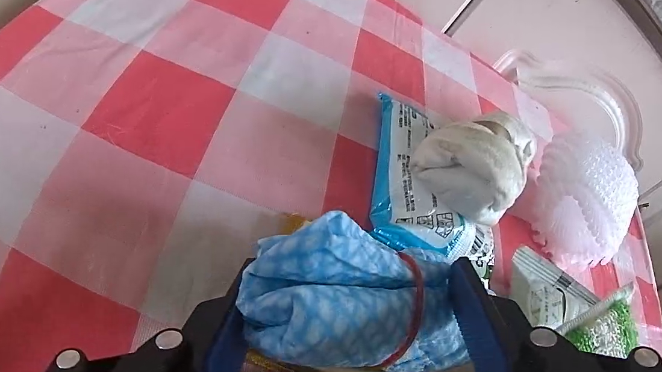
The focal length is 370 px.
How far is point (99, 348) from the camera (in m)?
0.087
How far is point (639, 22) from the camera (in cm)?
27.9
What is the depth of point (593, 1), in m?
0.282
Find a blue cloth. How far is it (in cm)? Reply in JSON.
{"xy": [323, 294], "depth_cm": 9.1}
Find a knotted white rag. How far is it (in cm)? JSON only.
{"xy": [474, 163], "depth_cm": 14.2}
